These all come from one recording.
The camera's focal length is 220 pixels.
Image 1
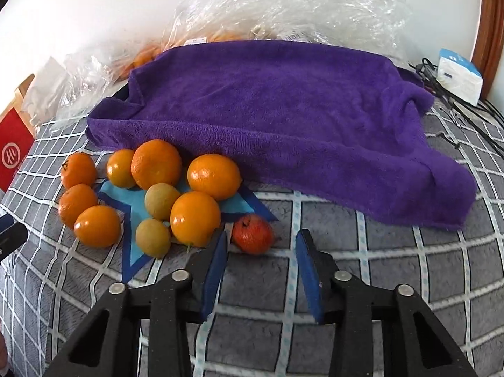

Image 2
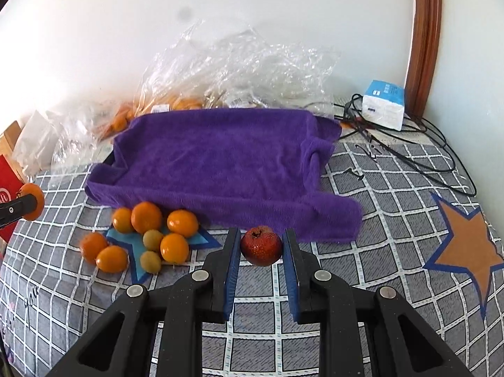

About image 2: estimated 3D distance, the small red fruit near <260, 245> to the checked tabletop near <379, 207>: 18.2 cm.
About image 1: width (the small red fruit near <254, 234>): 2.4 cm.
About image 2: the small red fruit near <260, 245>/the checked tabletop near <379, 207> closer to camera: The small red fruit.
